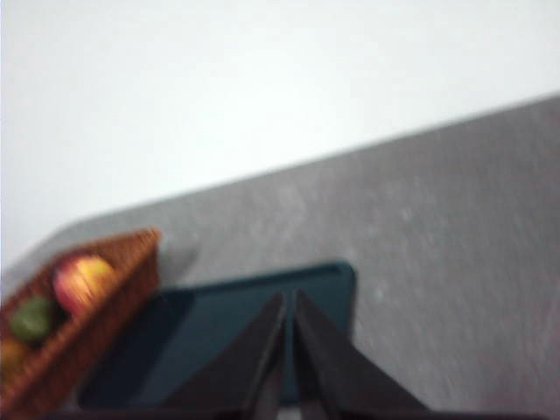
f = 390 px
[request] In terms of depth, which comes first from the camera: the surface at (276, 236) or the plate near (218, 324)? Answer in a sentence.
[reply] The plate near (218, 324) sits closer.
[request] Between the plate near (218, 324) and the surface at (98, 70), how far is it? Tell me briefly.
[reply] roughly 23.5 in
[request] Which is further off, the surface at (371, 139) or the surface at (388, 237)? Tell me briefly.
[reply] The surface at (371, 139), I'd say.
[request] farther from camera: the surface at (546, 244) than the surface at (440, 356)? Yes or no?
[reply] Yes.
[request] How far off is the surface at (227, 371) from whoever took this picture? Answer in a sentence.
[reply] The camera is 3.1 in from the surface at (227, 371).
